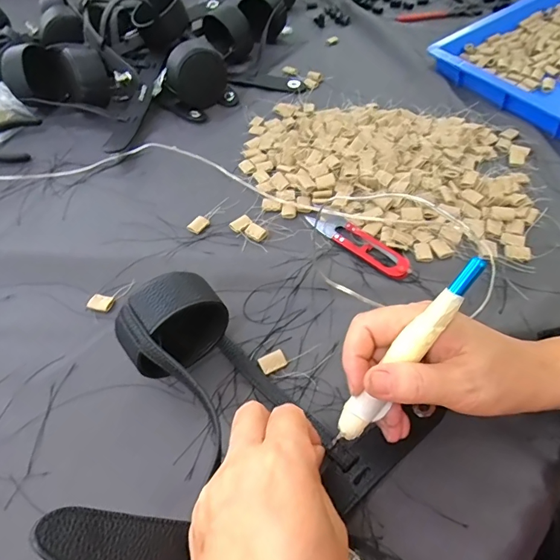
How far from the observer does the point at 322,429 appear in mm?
275

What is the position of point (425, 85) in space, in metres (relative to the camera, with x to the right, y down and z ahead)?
(0.190, -0.253, 0.542)

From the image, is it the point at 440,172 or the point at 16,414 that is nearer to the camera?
the point at 16,414

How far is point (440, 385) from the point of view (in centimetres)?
22.4

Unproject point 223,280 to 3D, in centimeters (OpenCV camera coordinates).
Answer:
(-5.0, 0.1, 36.9)

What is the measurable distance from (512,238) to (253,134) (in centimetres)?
31.5

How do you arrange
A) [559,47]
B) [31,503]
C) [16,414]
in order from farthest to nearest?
1. [559,47]
2. [16,414]
3. [31,503]

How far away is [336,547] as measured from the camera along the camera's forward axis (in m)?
0.183

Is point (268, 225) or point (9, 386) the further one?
point (268, 225)

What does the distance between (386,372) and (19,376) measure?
0.286 m

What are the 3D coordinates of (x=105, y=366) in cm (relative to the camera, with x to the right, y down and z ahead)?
(-14.0, 6.9, 33.4)

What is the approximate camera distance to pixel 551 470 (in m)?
0.262

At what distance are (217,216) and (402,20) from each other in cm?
53.9

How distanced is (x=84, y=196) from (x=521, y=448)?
47.0 centimetres

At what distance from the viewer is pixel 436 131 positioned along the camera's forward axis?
465mm

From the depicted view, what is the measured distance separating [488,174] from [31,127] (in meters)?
0.568

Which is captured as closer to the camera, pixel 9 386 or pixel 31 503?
pixel 31 503

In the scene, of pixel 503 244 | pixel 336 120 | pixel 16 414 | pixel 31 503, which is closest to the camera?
pixel 31 503

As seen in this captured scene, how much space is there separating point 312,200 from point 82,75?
34.0 centimetres

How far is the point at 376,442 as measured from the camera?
0.868 feet

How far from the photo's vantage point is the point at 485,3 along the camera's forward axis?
722mm

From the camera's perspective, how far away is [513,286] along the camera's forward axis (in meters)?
0.350

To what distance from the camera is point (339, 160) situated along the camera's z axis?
442 mm
